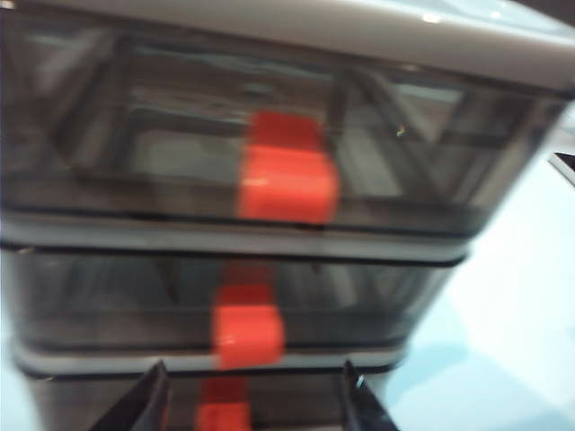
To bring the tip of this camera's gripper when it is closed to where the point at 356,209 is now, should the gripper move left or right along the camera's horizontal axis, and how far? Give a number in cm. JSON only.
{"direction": "right", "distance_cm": 2.5}

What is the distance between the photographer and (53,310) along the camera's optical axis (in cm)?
10.8

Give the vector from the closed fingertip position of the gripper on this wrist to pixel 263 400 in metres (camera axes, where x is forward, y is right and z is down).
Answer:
(0.054, -0.002, 0.029)

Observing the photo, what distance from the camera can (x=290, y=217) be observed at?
8.5 centimetres

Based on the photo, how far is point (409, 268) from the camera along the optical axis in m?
0.119

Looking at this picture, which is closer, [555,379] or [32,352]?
[32,352]

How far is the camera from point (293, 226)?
0.102 meters

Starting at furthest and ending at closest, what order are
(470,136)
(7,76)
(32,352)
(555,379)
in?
(555,379) → (32,352) → (470,136) → (7,76)

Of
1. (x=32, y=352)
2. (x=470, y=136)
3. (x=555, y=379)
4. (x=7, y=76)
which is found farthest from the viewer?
(x=555, y=379)

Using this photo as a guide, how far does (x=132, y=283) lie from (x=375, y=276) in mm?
68

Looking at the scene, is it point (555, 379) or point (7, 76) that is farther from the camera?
point (555, 379)

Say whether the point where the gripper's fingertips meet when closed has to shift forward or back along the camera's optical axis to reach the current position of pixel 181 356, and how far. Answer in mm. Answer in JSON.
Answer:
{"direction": "forward", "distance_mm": 30}

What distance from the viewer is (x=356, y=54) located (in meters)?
0.077

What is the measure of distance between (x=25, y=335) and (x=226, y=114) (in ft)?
0.281

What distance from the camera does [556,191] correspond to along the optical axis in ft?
1.394

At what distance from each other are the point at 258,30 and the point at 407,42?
0.028 m

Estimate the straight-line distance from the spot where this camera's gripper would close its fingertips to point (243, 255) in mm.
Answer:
30

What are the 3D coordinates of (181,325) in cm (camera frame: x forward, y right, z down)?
(12.1, -3.4, 3.2)

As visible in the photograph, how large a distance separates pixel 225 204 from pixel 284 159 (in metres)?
0.020

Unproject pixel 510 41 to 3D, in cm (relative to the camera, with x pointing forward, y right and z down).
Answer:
(8.1, 4.3, -3.5)

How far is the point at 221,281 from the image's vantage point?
113 millimetres

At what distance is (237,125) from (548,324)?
25.6 cm

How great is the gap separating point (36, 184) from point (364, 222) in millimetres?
75

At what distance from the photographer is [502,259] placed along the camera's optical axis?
30.5cm

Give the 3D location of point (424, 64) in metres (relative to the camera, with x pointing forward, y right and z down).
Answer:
(0.081, 0.025, -0.030)

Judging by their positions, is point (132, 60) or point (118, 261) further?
point (118, 261)

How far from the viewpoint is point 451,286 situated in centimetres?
26.7
